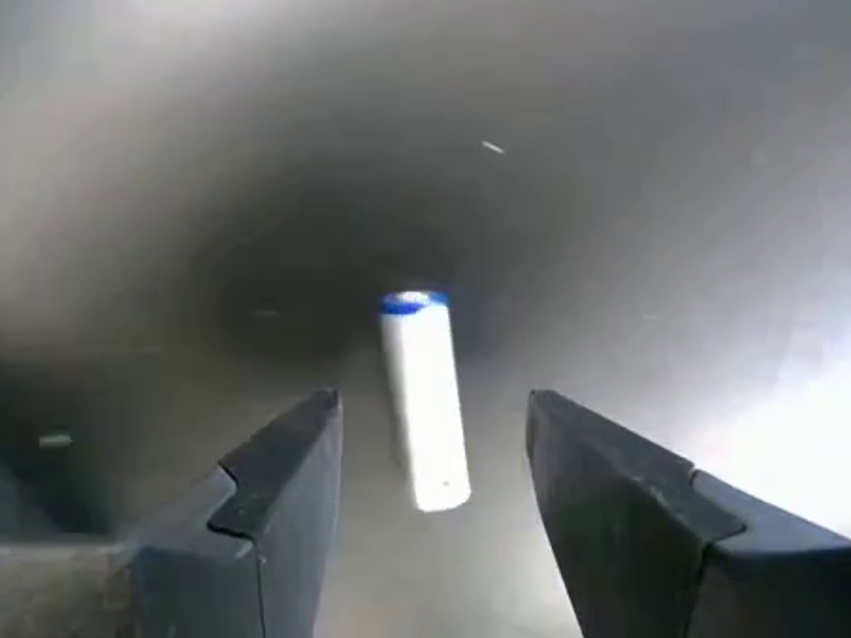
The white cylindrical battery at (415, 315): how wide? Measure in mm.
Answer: 13 millimeters
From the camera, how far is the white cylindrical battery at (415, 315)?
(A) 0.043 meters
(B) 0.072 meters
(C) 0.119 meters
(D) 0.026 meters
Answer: C
